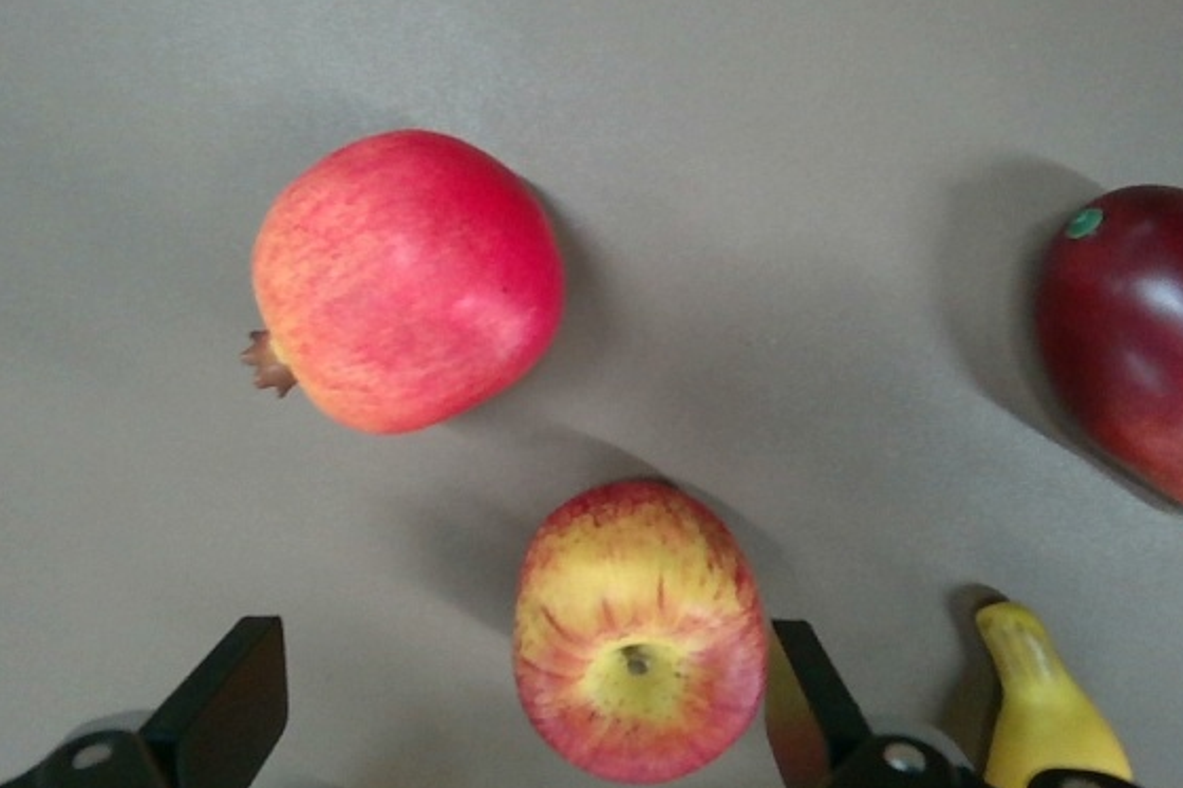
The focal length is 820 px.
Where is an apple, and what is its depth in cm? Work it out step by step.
Location: (636, 630)
Opposite edges: (641, 480), (641, 782)
Size in pixels = 782 − 480 = 302 px
Actual size ≈ 7.8 cm
Distance from the camera = focal length × actual size / size in pixels = 820 × 7.8 / 302 = 21.2 cm
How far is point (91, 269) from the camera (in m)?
0.257
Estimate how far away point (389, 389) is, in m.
0.190
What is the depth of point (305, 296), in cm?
18.7
